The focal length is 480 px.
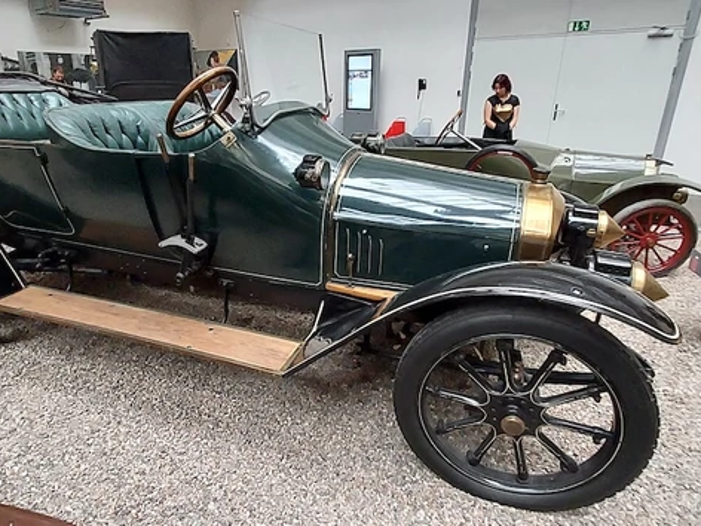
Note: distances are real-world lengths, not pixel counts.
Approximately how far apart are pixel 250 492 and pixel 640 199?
332 centimetres

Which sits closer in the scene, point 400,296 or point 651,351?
point 400,296

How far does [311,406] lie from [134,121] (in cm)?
205

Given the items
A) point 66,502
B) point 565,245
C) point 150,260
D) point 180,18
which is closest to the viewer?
point 66,502

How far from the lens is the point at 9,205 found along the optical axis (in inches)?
88.3

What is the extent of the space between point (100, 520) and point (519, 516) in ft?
4.34

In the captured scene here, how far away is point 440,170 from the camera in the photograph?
189cm

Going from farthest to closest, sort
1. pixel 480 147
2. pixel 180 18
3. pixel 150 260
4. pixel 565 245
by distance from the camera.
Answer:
pixel 180 18 > pixel 480 147 > pixel 150 260 > pixel 565 245

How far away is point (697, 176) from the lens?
6.26m

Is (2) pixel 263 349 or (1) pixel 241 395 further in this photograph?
(1) pixel 241 395

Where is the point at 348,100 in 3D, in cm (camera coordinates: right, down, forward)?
(-8, -272, 799)

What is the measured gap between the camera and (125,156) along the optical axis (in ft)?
6.03

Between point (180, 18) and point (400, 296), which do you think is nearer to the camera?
point (400, 296)

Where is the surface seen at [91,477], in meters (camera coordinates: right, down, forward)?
(-0.91, 0.75, 1.58)

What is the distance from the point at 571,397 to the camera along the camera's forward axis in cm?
148

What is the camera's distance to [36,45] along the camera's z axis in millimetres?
6542

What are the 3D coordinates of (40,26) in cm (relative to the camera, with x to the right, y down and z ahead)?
(-457, -348, 655)

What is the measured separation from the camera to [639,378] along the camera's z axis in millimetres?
1349

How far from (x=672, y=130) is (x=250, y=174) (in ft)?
20.7

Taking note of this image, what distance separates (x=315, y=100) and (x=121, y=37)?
303 centimetres

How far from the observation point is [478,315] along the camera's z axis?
1410mm

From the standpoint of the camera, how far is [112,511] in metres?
1.46

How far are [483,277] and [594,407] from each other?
1064 millimetres
